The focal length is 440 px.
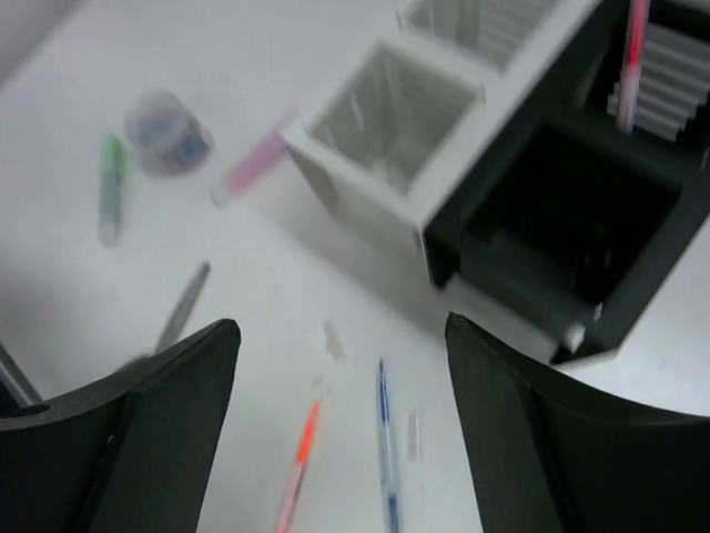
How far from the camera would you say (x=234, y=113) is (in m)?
0.441

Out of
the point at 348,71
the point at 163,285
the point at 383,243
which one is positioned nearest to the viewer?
the point at 348,71

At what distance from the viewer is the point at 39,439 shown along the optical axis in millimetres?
60

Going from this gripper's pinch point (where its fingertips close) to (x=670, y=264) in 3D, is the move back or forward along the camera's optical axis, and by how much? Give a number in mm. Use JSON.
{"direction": "forward", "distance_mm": 50}

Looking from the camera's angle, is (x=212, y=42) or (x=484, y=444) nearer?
(x=484, y=444)

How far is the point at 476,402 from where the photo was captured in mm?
120

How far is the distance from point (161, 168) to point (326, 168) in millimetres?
250

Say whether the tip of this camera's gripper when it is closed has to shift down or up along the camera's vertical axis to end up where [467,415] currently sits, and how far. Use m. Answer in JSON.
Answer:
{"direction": "down", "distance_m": 0.025}

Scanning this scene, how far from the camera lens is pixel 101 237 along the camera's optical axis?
16.64 inches

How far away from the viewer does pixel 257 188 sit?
1.347 ft

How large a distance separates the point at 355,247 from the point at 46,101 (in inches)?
16.62

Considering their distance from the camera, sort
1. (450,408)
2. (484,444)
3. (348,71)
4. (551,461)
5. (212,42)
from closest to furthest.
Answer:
(551,461)
(484,444)
(348,71)
(450,408)
(212,42)

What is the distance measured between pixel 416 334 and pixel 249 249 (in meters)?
0.167

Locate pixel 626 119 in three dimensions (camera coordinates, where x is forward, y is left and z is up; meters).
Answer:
(0.263, -0.163, 0.091)

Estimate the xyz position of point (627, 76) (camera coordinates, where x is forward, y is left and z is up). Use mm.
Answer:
(252, -157, 112)

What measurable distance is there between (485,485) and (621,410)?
5.6cm

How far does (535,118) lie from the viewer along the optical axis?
0.234 meters

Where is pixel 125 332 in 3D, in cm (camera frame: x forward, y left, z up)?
(39.7, 21.1, -5.7)

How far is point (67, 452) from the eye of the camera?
0.215 ft

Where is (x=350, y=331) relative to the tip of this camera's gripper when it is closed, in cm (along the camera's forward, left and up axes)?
(20.5, 0.0, -3.1)

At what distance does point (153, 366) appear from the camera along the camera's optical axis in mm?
99

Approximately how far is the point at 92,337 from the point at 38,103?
30.4cm

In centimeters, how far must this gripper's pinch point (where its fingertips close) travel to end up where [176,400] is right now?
6.0

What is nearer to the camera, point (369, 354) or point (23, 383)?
point (369, 354)

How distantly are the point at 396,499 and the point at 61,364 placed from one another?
324 mm

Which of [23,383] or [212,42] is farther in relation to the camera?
[212,42]

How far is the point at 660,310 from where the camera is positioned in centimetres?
31.2
